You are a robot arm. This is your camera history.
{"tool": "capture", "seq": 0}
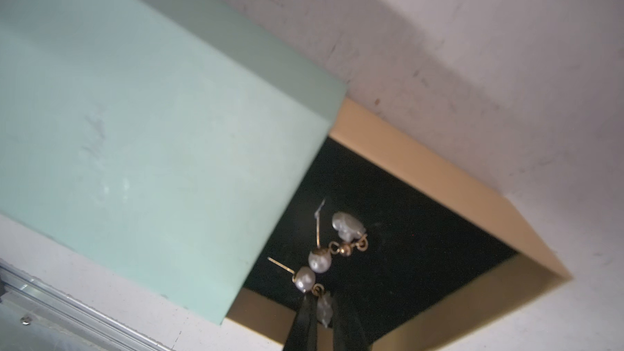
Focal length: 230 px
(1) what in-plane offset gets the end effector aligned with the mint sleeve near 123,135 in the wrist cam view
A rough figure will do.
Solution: 50 millimetres to the left and 69 millimetres up
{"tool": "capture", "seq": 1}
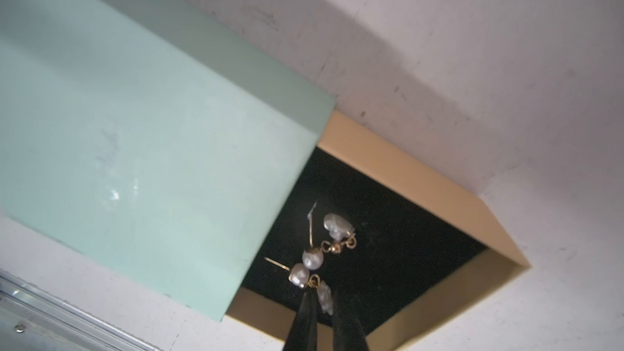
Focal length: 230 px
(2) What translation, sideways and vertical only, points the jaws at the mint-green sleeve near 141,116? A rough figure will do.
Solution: 49 millimetres to the left and 71 millimetres up
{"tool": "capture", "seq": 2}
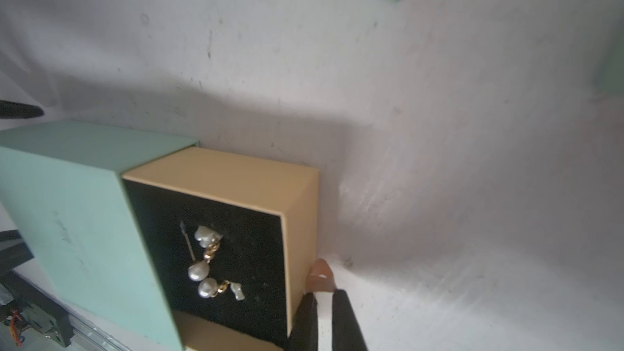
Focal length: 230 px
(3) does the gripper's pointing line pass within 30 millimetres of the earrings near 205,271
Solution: No
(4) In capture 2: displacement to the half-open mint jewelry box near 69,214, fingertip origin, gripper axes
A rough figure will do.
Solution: 107 millimetres to the left, 26 millimetres up and 20 millimetres forward
